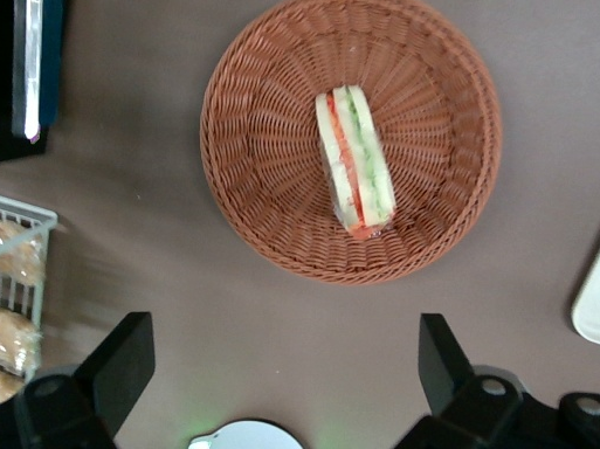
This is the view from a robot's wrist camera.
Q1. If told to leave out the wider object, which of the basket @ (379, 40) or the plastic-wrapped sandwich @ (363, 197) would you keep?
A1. the plastic-wrapped sandwich

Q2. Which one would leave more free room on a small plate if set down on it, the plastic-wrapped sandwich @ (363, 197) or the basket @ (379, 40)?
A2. the plastic-wrapped sandwich

